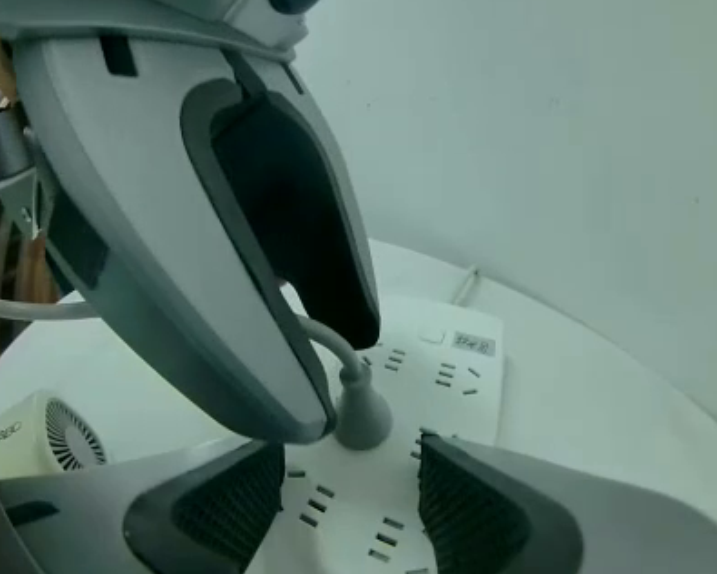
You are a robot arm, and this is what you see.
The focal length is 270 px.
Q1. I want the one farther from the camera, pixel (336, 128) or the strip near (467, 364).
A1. pixel (336, 128)

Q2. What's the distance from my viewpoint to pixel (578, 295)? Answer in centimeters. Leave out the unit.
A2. 21.2

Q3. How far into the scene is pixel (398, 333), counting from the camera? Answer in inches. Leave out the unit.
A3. 5.3

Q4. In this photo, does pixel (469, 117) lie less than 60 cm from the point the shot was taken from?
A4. yes

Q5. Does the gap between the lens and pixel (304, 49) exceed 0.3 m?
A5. yes

